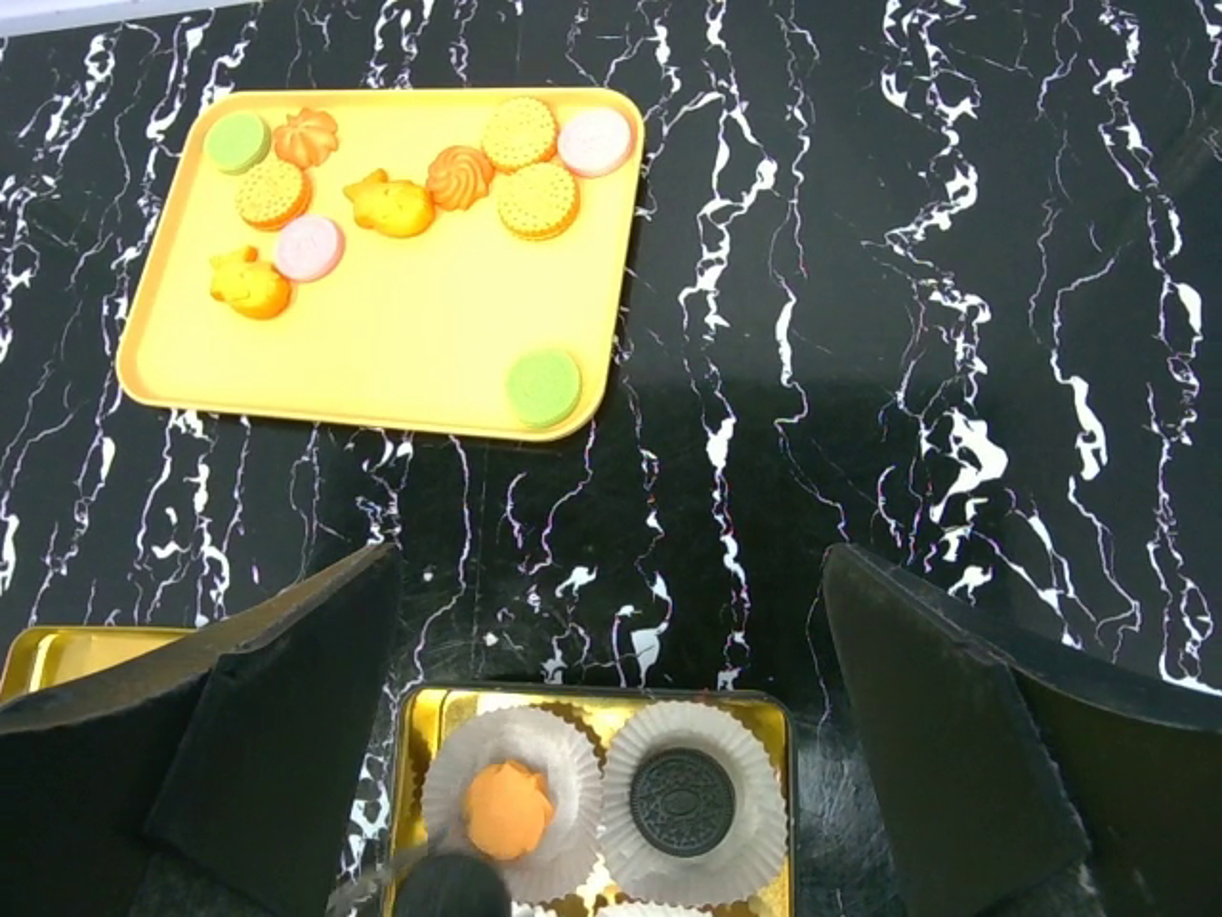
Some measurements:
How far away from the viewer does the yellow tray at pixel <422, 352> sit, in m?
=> about 0.431 m
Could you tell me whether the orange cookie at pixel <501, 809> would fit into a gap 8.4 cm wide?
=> yes
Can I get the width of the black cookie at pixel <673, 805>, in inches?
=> about 1.8 in
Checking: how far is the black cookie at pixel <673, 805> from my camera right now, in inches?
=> about 13.1 in
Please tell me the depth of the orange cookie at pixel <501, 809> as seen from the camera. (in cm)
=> about 34.0 cm
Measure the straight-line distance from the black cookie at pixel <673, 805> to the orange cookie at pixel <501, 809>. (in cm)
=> about 7.8 cm
